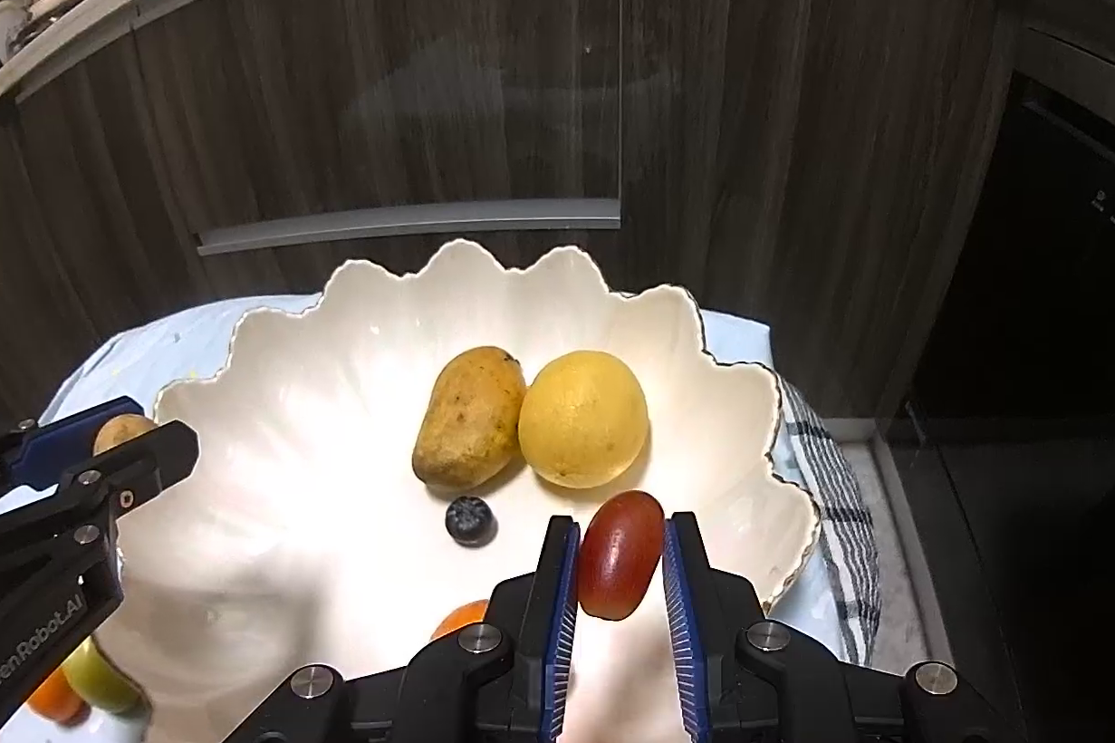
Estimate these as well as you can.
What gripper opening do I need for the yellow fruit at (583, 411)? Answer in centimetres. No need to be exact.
Approximately 5 cm.
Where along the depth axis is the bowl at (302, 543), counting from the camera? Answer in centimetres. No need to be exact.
It's 22 cm away.
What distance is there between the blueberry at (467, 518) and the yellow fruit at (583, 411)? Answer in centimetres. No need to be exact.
Around 7 cm, point to point.
